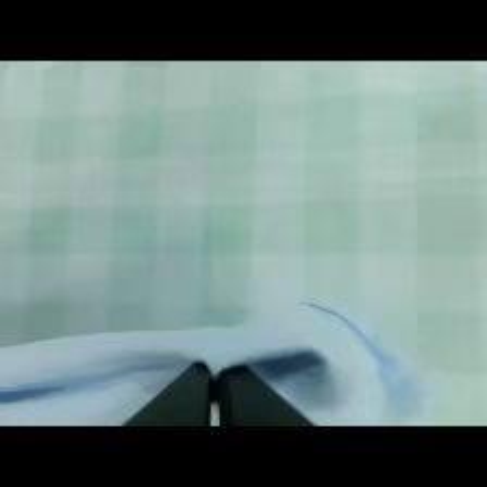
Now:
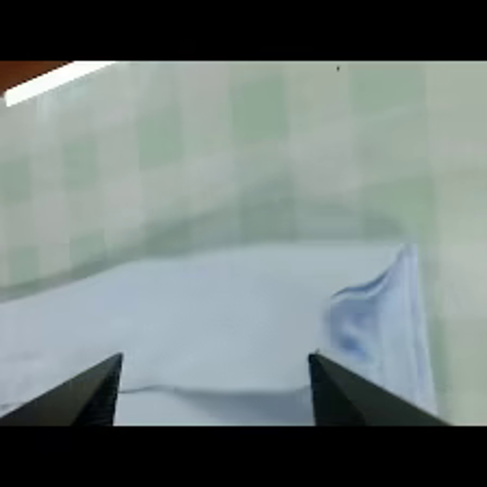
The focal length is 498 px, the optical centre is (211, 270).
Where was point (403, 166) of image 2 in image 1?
[341, 87]
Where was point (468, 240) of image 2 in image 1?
[380, 143]
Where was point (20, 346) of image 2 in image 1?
out of view
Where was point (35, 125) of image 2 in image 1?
out of view
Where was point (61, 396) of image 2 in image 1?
on the gripper
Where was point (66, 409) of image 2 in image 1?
on the gripper
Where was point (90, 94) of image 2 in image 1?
out of view
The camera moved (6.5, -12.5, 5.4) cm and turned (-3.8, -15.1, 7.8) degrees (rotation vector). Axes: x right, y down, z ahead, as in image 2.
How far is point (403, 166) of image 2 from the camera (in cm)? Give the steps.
Same point in image 1: (341, 87)
Lens distortion: small
With the camera's turn undone = (341, 87) rotated by (3.8, 15.1, -7.8) degrees = (468, -2)
Shift in y = -2 - 166 = -168 px
Pixels from centre = -2 - 270 = -272 px
Depth = (focal length * move down - pixels from centre * move ahead) / shift = (498 * (-12.5) - (-272) * 5.4) / (-168) = (-6225 - (-1468.8)) / (-168) = -4756.2 / (-168) = 28.3 cm
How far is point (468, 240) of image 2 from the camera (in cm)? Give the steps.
Same point in image 1: (380, 143)
Lens distortion: small
With the camera's turn undone = (380, 143) rotated by (3.8, 15.1, -7.8) degrees = (525, 52)
Shift in y = 52 - 240 = -188 px
Pixels from centre = 52 - 270 = -218 px
Depth = (focal length * move down - pixels from centre * move ahead) / shift = (498 * (-12.5) - (-218) * 5.4) / (-188) = (-6225 - (-1177.2)) / (-188) = -5047.8 / (-188) = 26.9 cm
